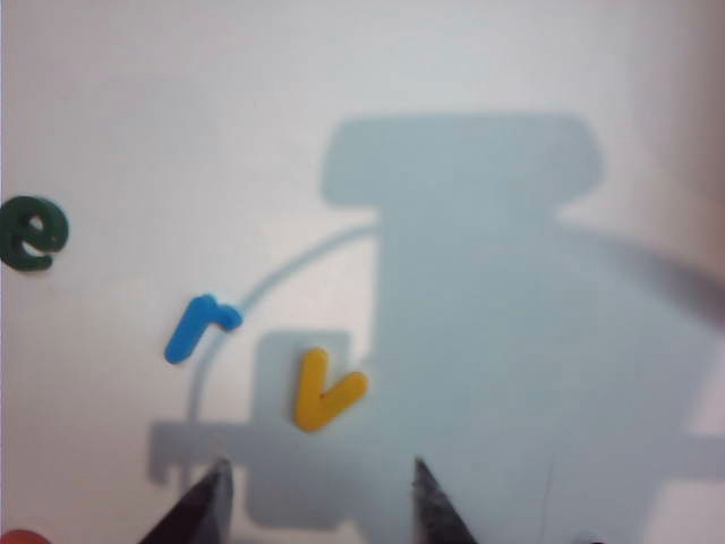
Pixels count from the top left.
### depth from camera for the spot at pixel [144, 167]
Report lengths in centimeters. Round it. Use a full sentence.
The distance from the camera to the spot at pixel [144, 167] is 16 centimeters.

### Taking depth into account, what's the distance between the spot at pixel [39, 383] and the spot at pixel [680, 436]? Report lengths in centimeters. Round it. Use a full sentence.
The vector from the spot at pixel [39, 383] to the spot at pixel [680, 436] has a length of 20 centimeters.

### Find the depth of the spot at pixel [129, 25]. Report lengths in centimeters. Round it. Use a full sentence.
The range from the camera to the spot at pixel [129, 25] is 16 centimeters.

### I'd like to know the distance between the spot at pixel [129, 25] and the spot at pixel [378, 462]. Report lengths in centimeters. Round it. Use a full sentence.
The 3D distance between the spot at pixel [129, 25] and the spot at pixel [378, 462] comes to 16 centimeters.

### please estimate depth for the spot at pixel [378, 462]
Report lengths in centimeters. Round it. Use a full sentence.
From the lens, the spot at pixel [378, 462] is about 16 centimeters away.

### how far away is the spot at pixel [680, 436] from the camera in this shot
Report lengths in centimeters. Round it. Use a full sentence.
Looking through the camera, the spot at pixel [680, 436] is about 15 centimeters away.

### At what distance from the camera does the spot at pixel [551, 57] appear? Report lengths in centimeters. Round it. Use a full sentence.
The depth of the spot at pixel [551, 57] is 15 centimeters.

